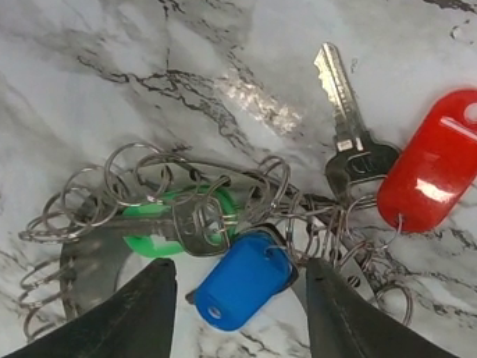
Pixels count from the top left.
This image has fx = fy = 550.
**Swiping on a touchscreen showing this image from the red key at (462, 130) straight over to the blue key at (255, 269), would the swipe go right or left?**
left

**After applying np.flipud to the image, which would appear lower, the red key at (462, 130) or the blue key at (255, 269)?**
the red key

**Which arrow key, left or right, moves a cursor on this image from the blue key at (255, 269) toward the red key at (462, 130)?**
right

